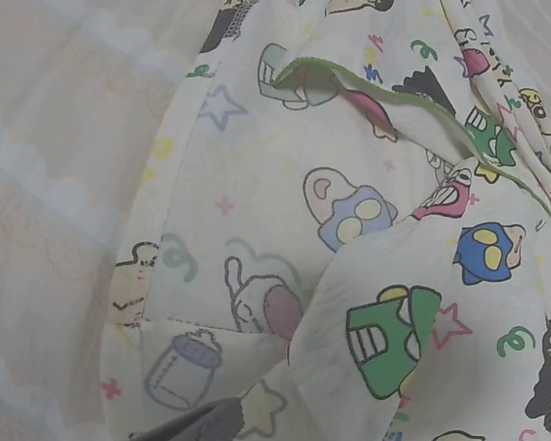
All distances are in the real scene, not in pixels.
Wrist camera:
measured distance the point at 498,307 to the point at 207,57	19.2 centimetres.
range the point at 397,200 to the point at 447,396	9.9 centimetres.
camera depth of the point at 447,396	11.5 centimetres.
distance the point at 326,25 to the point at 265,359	15.5 centimetres.
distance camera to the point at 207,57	15.9 centimetres.
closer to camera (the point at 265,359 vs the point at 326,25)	The point at 265,359.
